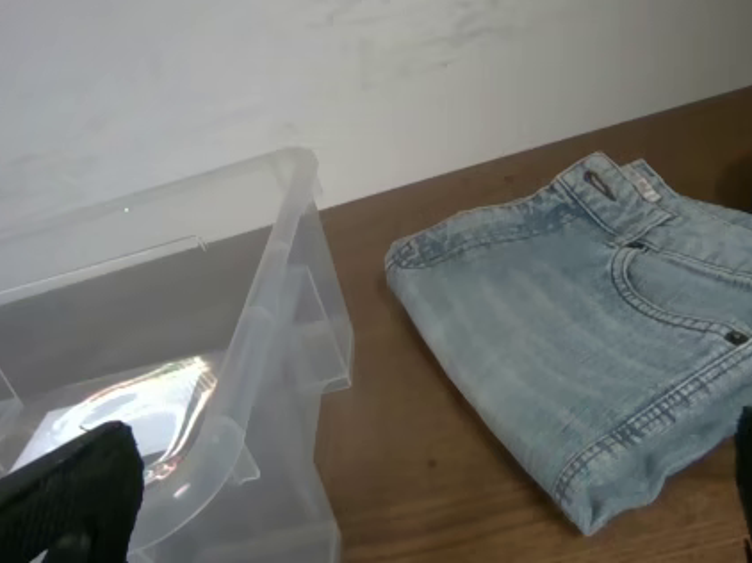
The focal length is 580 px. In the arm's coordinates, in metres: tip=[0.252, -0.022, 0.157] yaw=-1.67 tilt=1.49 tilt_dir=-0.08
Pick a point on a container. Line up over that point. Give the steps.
Container: at (143, 310)
Where the gripper would land: below the image
Gap right in the image ≈ -0.246 m
Gap up in the image ≈ 0.286 m
Image right, in the arm's axes = (cos(yaw), sin(yaw)) = (cos(-1.67), sin(-1.67)) = (-0.099, -0.995)
Image up, in the arm's axes = (-sin(yaw), cos(yaw)) = (0.995, -0.099)
Move = gap right × image right + gap up × image up = -0.246 × (-0.099, -0.995) + 0.286 × (0.995, -0.099) = (0.309, 0.216) m
Target = tip + move = (0.252, -0.022) + (0.309, 0.216) = (0.561, 0.194) m
Distance to move = √(0.309² + 0.216²) = 0.377 m
Lined up before the move (within 0.02 m)? 0.377 ≥ 0.02, so no
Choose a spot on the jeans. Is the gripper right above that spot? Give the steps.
Jeans: at (610, 298)
Where the gripper would land: below the image
Gap right in the image ≈ 0.079 m
Gap up in the image ≈ 0.210 m
Image right, in the arm's axes = (cos(yaw), sin(yaw)) = (cos(-1.67), sin(-1.67)) = (-0.099, -0.995)
Image up, in the arm's axes = (-sin(yaw), cos(yaw)) = (0.995, -0.099)
Move = gap right × image right + gap up × image up = 0.079 × (-0.099, -0.995) + 0.210 × (0.995, -0.099) = (0.201, -0.099) m
Target = tip + move = (0.252, -0.022) + (0.201, -0.099) = (0.453, -0.121) m
Distance to move = √(0.201² + (-0.099)²) = 0.224 m
Lined up (within 0.02 m)? 0.224 ≥ 0.02, so no
